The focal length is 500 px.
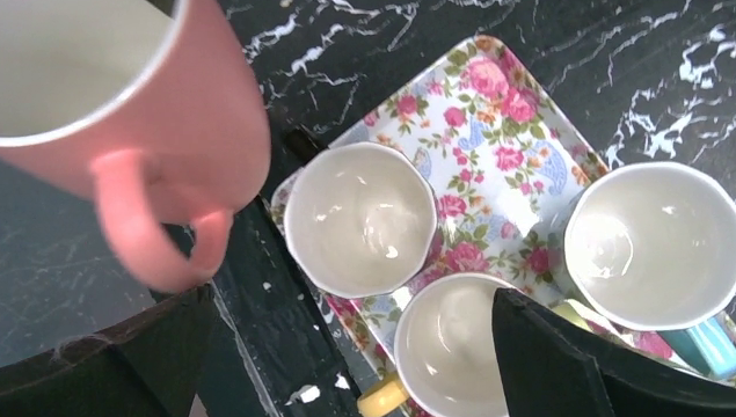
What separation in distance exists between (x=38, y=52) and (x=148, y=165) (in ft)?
0.229

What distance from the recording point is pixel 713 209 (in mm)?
236

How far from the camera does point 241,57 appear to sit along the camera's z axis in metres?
0.169

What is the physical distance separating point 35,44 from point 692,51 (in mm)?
384

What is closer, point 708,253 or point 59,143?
point 59,143

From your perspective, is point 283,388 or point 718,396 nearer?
point 718,396

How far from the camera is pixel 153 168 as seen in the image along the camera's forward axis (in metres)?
0.144

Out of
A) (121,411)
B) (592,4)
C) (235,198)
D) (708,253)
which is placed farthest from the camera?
(592,4)

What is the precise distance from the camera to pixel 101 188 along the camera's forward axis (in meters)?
0.134

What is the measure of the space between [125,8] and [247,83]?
0.052 metres

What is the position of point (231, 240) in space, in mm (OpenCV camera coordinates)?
(-112, 26, 413)

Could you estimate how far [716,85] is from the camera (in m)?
0.343

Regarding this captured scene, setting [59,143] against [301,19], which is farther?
[301,19]

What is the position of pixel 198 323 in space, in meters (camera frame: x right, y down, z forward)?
(-0.046, 0.032, 0.136)

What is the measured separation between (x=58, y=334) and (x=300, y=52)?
32.5 cm

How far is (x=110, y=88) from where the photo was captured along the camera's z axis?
192 mm

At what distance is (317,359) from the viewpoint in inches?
15.26

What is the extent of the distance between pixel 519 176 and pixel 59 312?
408 millimetres

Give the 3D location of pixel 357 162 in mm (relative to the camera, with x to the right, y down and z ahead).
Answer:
(-6, -25, 280)

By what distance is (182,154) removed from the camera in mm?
151

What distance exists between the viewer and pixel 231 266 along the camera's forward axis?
411 mm

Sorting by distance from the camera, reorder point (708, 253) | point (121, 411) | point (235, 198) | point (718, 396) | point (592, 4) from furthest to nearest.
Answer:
point (592, 4), point (708, 253), point (235, 198), point (121, 411), point (718, 396)

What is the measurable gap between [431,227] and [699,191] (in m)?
0.129
